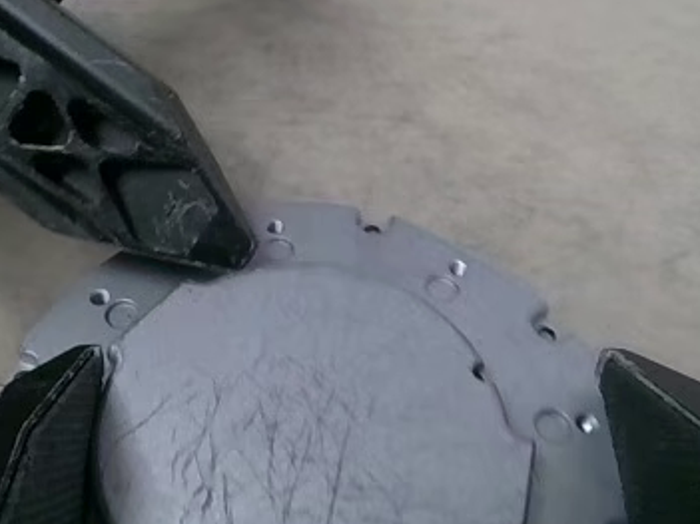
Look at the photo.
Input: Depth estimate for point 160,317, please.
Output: 10.7 cm
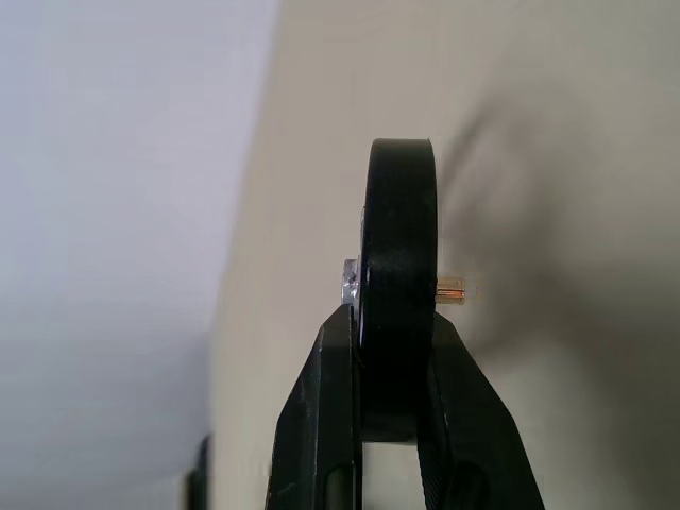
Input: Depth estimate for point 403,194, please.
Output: 7.7 cm
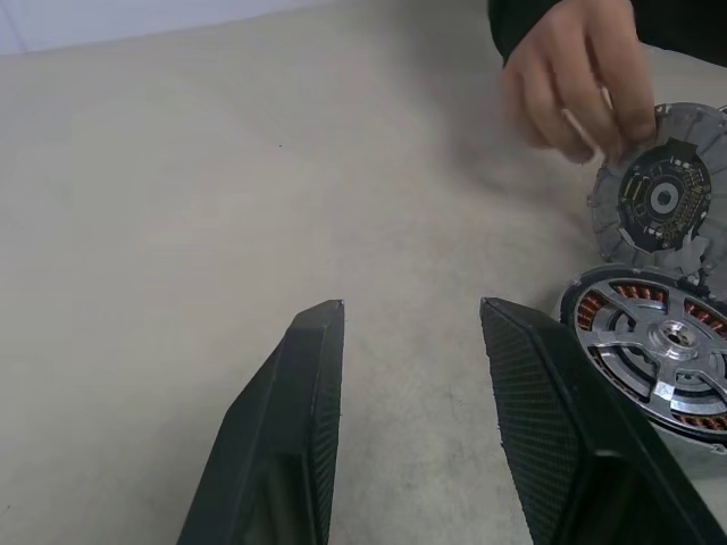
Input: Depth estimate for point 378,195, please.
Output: 27.2 cm
